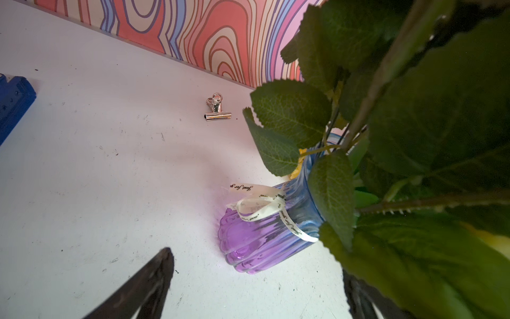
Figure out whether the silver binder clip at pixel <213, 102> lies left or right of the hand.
left

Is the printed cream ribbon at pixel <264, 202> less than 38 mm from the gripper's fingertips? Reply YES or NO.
NO

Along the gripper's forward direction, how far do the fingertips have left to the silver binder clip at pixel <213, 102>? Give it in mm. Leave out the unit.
350

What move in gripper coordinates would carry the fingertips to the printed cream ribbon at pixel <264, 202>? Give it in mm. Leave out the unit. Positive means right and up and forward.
9, -28, 76

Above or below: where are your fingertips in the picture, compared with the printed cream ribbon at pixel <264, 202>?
below

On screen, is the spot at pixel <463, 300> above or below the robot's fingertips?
below

